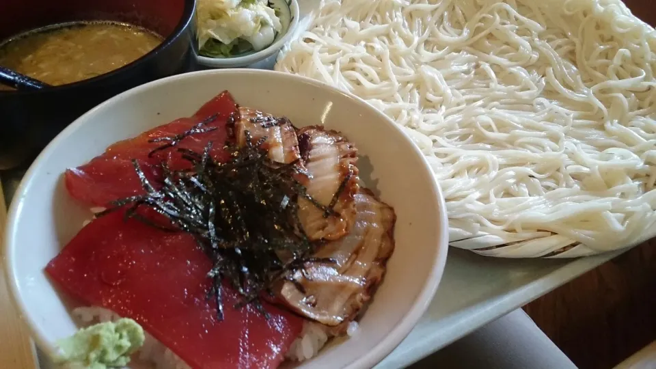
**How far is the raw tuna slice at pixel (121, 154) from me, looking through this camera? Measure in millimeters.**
Approximately 208 millimeters

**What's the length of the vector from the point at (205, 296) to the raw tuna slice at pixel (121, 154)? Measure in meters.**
Approximately 0.056 meters

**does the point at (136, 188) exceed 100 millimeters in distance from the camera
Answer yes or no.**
Yes

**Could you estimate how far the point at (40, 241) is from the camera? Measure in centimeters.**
Approximately 18.7 centimeters

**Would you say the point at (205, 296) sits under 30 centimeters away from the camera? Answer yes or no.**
Yes

